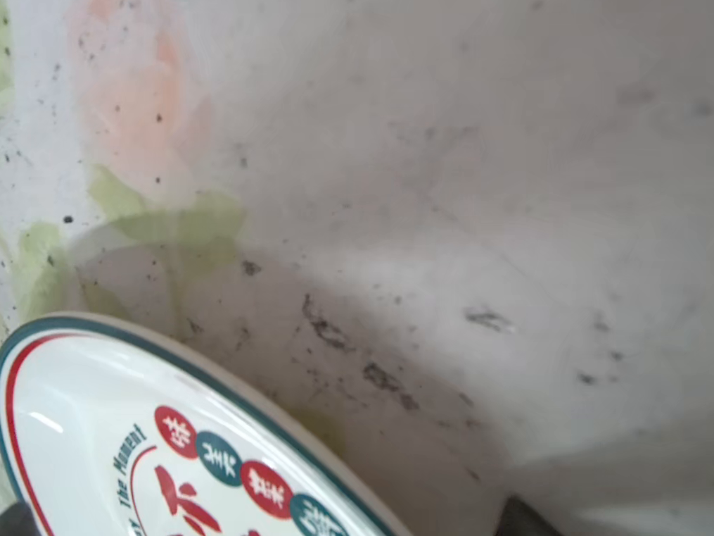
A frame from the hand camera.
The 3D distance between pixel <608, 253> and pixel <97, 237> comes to 12.3 cm.
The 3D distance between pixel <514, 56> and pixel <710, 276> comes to 3.8 cm.
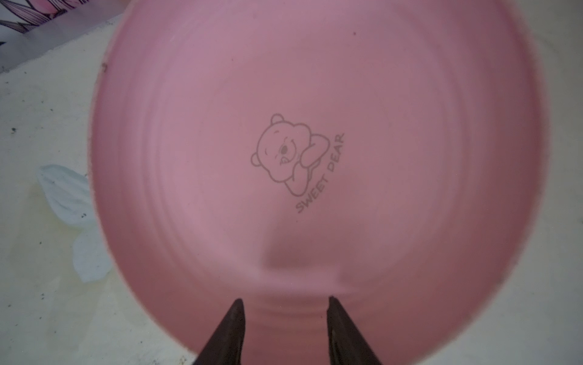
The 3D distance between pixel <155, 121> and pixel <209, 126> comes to 3.1 cm.
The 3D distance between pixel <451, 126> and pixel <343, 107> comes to 5.2 cm.
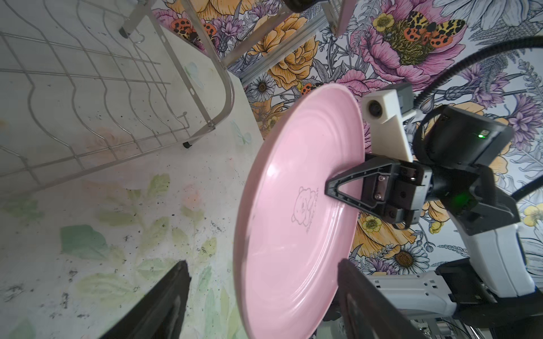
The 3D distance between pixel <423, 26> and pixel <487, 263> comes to 67.3 cm.
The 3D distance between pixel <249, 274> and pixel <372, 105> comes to 21.1 cm.
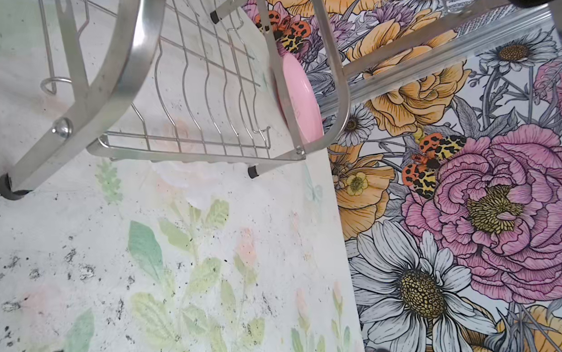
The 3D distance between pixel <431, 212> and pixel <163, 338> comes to 72.6 cm.
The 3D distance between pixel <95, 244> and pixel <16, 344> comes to 7.2 cm.
